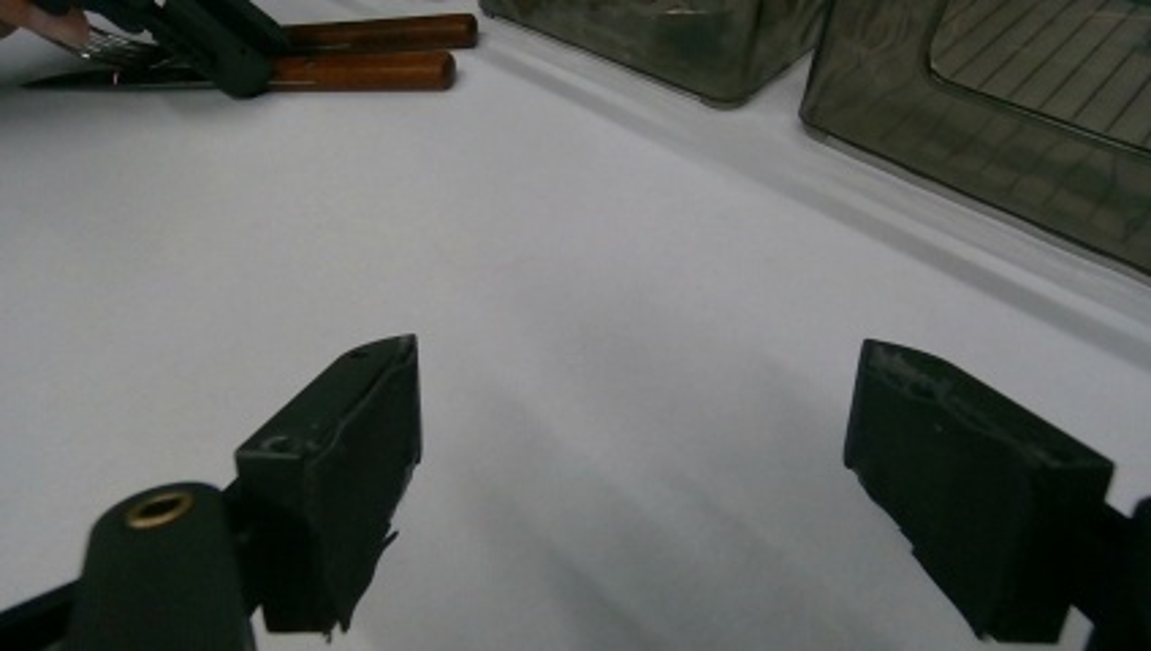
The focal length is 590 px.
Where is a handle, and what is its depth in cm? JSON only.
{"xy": [430, 33], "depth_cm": 25.8}
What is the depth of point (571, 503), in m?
0.129
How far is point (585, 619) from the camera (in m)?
0.115
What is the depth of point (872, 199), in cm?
18.3
